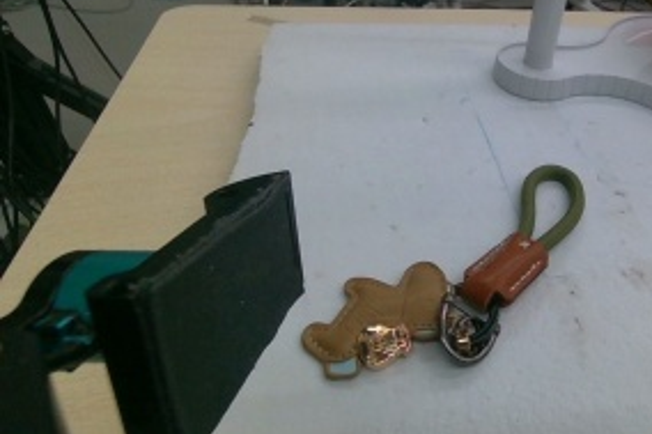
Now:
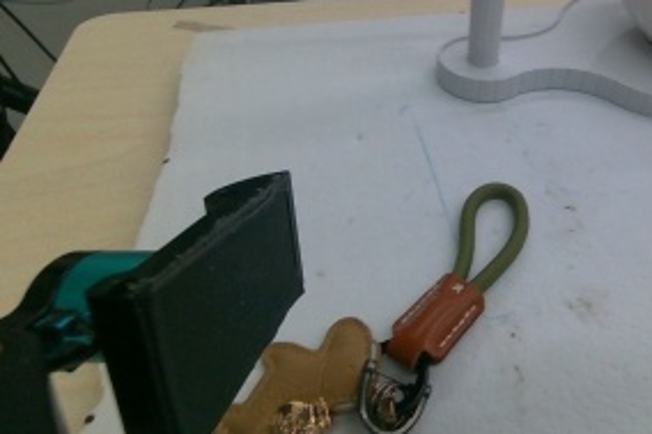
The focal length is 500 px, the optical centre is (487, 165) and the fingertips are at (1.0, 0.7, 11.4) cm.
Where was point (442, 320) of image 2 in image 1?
[510, 269]
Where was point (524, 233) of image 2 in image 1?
[580, 209]
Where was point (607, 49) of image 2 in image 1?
[651, 64]
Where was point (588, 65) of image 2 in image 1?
[635, 75]
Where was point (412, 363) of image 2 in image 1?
[484, 303]
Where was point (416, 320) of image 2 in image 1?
[487, 267]
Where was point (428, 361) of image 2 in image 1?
[498, 303]
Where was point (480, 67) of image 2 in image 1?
[536, 69]
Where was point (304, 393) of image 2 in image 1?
[387, 319]
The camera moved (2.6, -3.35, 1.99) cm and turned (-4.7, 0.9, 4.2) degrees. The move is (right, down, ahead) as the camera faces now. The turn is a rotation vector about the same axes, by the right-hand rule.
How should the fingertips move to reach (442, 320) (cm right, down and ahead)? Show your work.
Same point in image 1: (510, 269)
Lens distortion: small
Without the rotation = (510, 269) rotated by (4.7, -0.9, -4.2) degrees = (508, 225)
Disparity in y = 225 - 320 = -95 px
Pixels from centre = 225 - 165 = 60 px
Depth = (focal length * move down - pixels from centre * move ahead) / disparity = (500 * (-3.35) - 60 * 1.99) / (-95) = (-1675 - 119.4) / (-95) = -1794.4 / (-95) = 18.9 cm
Right of the camera = (x - centre x) * depth / focal length = (442 - 487) * 18.9 / 500 = -1.7 cm
Down from the camera = (y - centre y) * depth / focal length = (320 - 165) * 18.9 / 500 = 5.9 cm
Offset = (right, down, depth) - fingertips = (-1.7, 5.9, 18.9) - (1.0, 0.7, 11.4) = (-2.7, 5.2, 7.5) cm
Would closing now pinch that exact spot? no
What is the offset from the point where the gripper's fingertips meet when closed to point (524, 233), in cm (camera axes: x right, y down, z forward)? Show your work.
Same point in image 1: (580, 209)
Lens distortion: small
Without the rotation = (580, 209) rotated by (4.7, -0.9, -4.2) degrees = (573, 161)
Disparity in y = 161 - 233 = -72 px
Pixels from centre = 161 - 165 = -4 px
Depth = (focal length * move down - pixels from centre * move ahead) / disparity = (500 * (-3.35) - (-4) * 1.99) / (-72) = (-1675 - (-7.96)) / (-72) = -1667.04 / (-72) = 23.2 cm
Right of the camera = (x - centre x) * depth / focal length = (524 - 487) * 23.2 / 500 = 1.7 cm
Down from the camera = (y - centre y) * depth / focal length = (233 - 165) * 23.2 / 500 = 3.2 cm
Offset = (right, down, depth) - fingertips = (1.7, 3.2, 23.2) - (1.0, 0.7, 11.4) = (0.7, 2.5, 11.8) cm
Would closing now pinch that exact spot? no
